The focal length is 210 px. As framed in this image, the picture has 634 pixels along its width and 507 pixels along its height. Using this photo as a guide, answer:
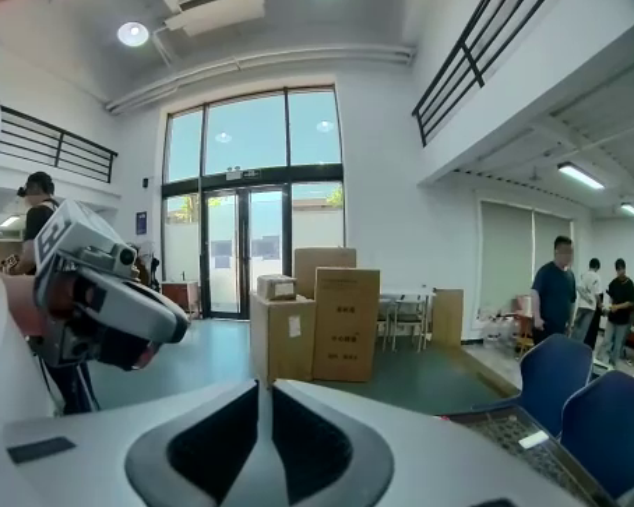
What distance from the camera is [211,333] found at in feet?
9.496

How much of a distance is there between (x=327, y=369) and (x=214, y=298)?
9.202 ft

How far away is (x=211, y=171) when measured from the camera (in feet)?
12.366

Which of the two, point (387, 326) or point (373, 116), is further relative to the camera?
point (373, 116)

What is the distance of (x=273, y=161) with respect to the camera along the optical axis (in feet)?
12.378

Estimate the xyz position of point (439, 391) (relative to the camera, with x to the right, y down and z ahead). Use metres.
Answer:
(1.243, 1.265, 1.714)

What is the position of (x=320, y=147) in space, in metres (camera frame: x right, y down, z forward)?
(0.115, -1.956, 3.798)

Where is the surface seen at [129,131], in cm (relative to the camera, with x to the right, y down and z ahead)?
(-410.8, -304.1, 338.8)

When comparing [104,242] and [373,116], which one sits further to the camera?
[373,116]

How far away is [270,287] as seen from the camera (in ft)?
6.122

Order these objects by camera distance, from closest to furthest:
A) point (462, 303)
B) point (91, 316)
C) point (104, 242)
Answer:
point (91, 316)
point (104, 242)
point (462, 303)

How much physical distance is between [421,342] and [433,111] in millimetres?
3431

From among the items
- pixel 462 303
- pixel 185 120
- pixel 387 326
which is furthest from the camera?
pixel 185 120

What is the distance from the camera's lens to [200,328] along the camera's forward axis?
3002 millimetres

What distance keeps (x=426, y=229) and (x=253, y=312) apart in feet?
9.850

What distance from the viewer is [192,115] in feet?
12.483

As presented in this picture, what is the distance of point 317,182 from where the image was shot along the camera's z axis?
3798mm

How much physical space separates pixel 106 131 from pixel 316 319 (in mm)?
5856

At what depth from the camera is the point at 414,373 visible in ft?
6.763

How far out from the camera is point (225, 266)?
12.209ft

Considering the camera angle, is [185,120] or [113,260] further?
[185,120]

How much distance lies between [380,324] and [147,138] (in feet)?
18.805

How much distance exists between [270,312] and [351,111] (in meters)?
3.747
